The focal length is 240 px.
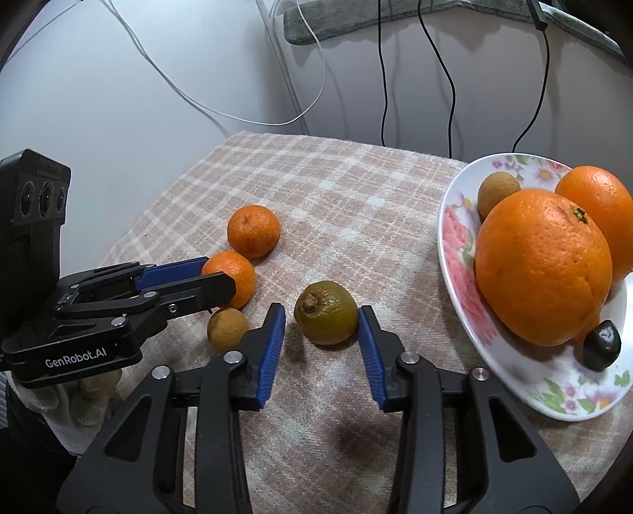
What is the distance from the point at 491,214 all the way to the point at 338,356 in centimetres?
10.1

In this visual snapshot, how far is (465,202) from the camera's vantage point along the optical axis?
123mm

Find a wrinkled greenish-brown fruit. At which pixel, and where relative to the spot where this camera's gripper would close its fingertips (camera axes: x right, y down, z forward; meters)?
(326,316), offset (0.002, -0.006, -0.023)

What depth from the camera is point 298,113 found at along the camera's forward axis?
477 mm

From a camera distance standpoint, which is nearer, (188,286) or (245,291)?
(188,286)

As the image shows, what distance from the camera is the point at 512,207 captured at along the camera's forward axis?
0.07 meters

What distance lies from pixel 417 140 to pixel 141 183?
45.8 centimetres

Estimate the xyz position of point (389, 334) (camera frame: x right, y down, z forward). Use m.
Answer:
(0.029, 0.035, 0.094)

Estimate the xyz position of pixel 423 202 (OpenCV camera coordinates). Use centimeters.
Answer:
(7.8, -3.5, 16.7)

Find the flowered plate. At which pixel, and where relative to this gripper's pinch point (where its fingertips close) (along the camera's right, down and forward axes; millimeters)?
(454, 221), offset (72, -52, -14)

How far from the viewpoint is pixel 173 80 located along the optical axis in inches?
10.00

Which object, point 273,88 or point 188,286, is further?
point 273,88

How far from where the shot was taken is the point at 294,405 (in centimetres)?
10.5

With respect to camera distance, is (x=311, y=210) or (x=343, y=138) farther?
(x=343, y=138)

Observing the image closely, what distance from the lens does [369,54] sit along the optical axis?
0.29m

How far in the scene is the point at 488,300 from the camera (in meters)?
0.08

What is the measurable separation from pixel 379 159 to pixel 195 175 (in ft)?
0.85

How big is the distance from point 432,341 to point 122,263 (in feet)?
0.71

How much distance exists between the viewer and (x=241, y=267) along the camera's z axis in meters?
0.14

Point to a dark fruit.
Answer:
(601, 344)

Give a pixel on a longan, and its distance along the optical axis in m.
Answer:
(497, 192), 0.104 m
